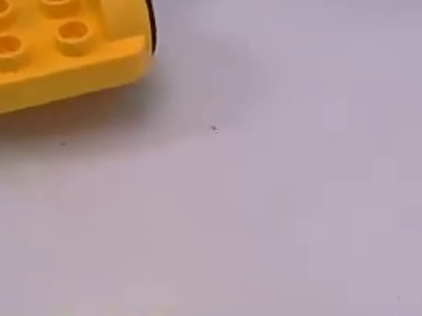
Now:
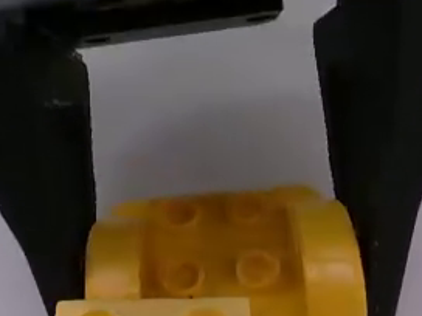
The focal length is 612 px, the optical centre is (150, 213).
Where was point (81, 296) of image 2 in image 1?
out of view
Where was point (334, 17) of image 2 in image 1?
out of view
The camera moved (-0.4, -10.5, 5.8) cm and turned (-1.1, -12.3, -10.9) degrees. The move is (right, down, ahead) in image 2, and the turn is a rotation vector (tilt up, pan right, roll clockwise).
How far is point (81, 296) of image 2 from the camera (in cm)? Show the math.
Match in image 1: out of view, so can't triangulate
Depth by eye ≈ 12.9 cm
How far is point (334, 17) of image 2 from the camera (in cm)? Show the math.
Match in image 1: out of view, so can't triangulate
Depth by eye ≈ 13.1 cm
